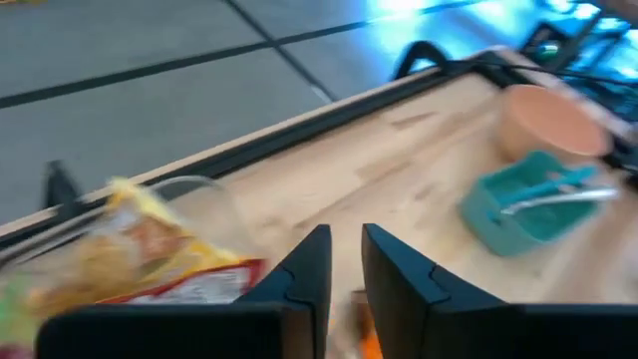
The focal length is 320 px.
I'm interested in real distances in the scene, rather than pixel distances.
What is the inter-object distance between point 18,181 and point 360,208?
149.8 cm

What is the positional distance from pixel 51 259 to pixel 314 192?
0.26m

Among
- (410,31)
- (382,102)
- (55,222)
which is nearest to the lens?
(55,222)

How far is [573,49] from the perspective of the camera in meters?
1.54

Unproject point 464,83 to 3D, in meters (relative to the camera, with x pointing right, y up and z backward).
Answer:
(0.275, 0.191, -0.618)

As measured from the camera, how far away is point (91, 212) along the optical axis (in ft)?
0.97

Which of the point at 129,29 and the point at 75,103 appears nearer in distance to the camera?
the point at 75,103

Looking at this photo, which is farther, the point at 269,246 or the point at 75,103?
the point at 75,103

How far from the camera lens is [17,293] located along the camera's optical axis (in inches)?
6.90

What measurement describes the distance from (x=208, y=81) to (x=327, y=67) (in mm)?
778

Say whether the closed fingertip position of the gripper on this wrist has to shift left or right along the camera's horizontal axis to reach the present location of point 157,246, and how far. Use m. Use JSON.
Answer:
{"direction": "left", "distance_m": 0.115}

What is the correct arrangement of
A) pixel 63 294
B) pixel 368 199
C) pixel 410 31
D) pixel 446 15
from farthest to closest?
1. pixel 446 15
2. pixel 410 31
3. pixel 368 199
4. pixel 63 294

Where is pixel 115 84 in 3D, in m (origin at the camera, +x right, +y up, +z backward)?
(-1.073, 0.514, -1.667)

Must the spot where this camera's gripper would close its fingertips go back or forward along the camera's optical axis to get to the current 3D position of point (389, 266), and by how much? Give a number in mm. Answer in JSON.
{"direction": "back", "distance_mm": 32}

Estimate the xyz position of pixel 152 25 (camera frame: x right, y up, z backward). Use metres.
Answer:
(-1.086, 1.011, -2.054)

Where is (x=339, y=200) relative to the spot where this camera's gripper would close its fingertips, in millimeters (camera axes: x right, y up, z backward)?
(12, -2, -274)

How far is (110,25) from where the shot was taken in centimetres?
196.7

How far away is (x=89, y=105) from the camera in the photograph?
5.076 feet

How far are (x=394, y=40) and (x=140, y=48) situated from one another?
1.84 m

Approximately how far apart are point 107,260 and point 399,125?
0.42 metres

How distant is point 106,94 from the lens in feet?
5.30

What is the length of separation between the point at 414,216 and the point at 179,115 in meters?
1.53

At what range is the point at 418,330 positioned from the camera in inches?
2.43

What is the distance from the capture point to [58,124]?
4.746 feet

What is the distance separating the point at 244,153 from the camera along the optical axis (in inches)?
14.98

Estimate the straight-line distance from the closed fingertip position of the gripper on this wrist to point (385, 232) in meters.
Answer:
0.02
